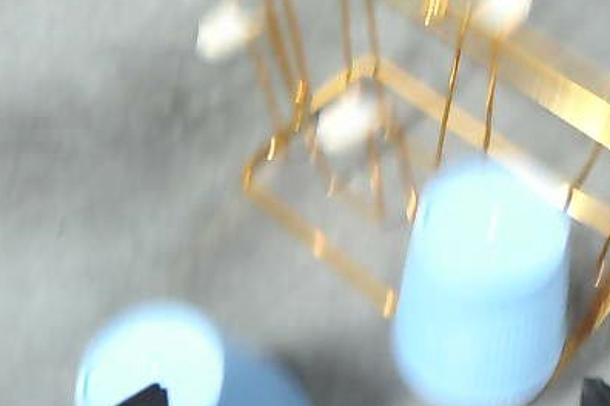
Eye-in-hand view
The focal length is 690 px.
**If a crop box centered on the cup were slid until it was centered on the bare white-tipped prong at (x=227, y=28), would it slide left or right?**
left

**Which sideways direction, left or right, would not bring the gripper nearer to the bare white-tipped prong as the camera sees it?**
right

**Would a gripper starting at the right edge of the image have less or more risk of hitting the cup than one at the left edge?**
more

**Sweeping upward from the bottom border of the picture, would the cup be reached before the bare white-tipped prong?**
yes

